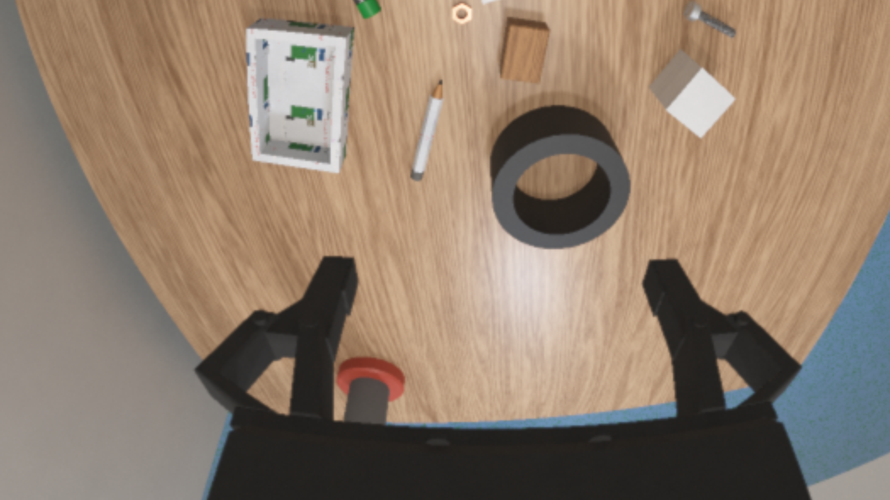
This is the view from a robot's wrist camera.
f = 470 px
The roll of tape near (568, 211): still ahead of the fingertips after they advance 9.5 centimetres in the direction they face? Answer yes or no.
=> Yes.
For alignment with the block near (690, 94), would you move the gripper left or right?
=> Looks like right.
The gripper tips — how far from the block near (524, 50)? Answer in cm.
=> My estimate: 20.8 centimetres.
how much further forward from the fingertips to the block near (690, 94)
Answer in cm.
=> Estimated 18.9 centimetres.
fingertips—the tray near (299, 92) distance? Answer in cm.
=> About 27.1 centimetres from the tray near (299, 92).
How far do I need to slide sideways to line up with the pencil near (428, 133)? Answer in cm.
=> Maybe 4.4 centimetres to the left.
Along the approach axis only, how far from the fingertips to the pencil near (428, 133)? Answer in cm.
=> Still 22.2 centimetres.
